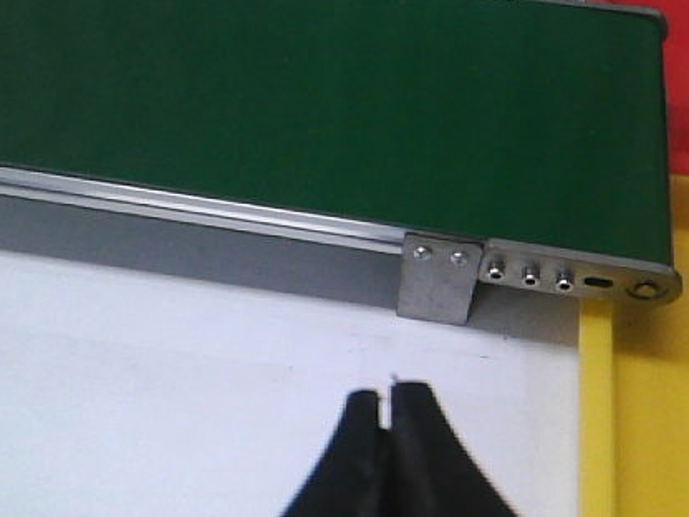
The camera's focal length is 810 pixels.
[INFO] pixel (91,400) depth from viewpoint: 37.0 centimeters
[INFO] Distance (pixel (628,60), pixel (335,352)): 19.7 centimeters
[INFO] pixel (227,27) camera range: 39.5 centimeters
